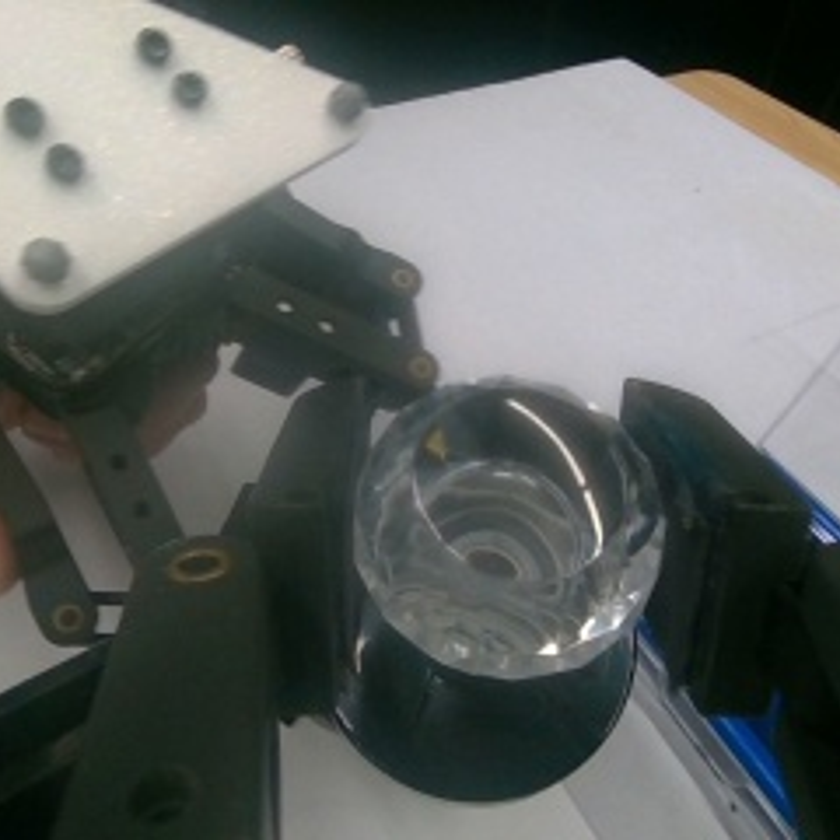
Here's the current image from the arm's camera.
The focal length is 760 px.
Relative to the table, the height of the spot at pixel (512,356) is 0.0 cm.
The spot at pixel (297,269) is 10.9 cm above the table.
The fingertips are 12.8 cm off the table.
